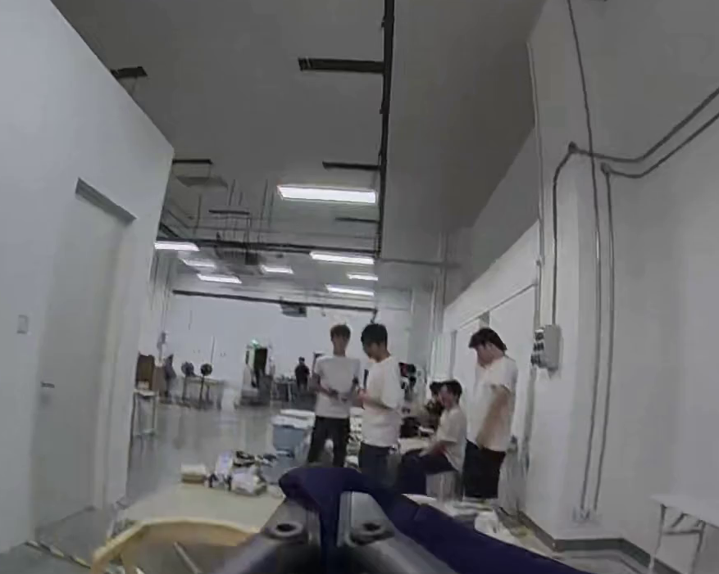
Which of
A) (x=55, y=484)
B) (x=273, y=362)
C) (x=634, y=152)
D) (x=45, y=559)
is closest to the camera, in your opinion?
(x=45, y=559)

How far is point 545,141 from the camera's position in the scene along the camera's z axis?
178.55 inches

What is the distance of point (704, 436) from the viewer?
96.91 inches

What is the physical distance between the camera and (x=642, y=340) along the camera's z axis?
3.42 metres

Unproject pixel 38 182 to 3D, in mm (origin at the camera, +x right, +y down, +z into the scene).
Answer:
(-1784, -617, 2176)

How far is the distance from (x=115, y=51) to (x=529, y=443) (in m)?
6.85

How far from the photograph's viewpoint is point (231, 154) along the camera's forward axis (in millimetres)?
8281

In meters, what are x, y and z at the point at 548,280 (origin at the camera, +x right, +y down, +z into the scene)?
(1.798, -0.076, 4.239)

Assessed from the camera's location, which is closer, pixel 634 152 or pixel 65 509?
pixel 65 509

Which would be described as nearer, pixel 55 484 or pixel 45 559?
pixel 45 559

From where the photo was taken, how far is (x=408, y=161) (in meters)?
7.80

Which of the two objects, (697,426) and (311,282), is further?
(311,282)

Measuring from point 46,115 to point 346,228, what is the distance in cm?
633.4

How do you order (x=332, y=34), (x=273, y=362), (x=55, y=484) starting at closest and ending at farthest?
(x=55, y=484) < (x=332, y=34) < (x=273, y=362)

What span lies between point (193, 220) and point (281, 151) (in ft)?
7.42

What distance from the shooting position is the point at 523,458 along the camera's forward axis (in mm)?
4237

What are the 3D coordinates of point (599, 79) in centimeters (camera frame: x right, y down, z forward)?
(235.0, -203.9, 391.3)

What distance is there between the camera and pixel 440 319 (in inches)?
300.56

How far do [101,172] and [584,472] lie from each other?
4264 millimetres

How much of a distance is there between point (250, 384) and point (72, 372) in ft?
14.36

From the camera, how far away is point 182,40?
5.13 metres

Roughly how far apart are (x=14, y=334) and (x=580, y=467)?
13.259ft

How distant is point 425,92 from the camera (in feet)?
19.94
